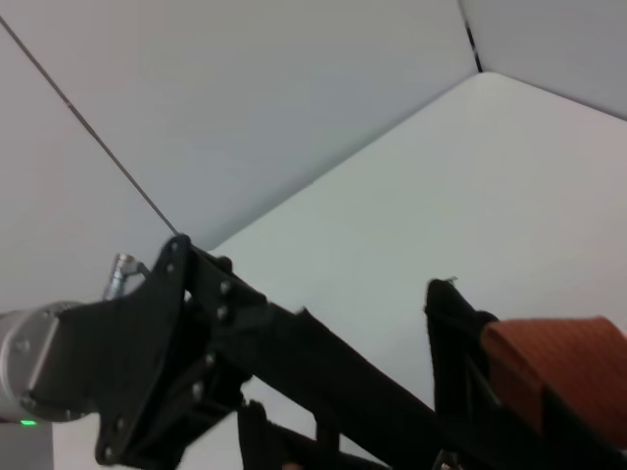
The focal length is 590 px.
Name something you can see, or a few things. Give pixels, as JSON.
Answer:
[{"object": "orange-brown strap", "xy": [554, 363]}]

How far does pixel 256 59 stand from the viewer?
0.630 m

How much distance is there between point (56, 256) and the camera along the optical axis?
655 millimetres

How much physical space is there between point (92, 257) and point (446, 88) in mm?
468

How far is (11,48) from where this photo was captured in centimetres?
53.6

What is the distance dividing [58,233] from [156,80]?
0.648 ft

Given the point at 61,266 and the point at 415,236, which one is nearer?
the point at 415,236

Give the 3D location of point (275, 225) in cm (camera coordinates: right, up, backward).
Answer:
(-5.0, 1.2, -66.2)

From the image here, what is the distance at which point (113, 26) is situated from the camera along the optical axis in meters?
0.560

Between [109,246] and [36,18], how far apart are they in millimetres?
250

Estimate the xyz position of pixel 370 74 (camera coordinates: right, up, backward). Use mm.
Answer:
(59, 189, -695)

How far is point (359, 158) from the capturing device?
69.2 centimetres

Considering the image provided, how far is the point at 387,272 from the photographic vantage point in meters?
0.536

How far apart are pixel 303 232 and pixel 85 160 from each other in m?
0.235

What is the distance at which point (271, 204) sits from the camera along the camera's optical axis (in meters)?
0.729

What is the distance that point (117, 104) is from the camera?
59.7 cm

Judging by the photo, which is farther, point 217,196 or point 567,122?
point 217,196
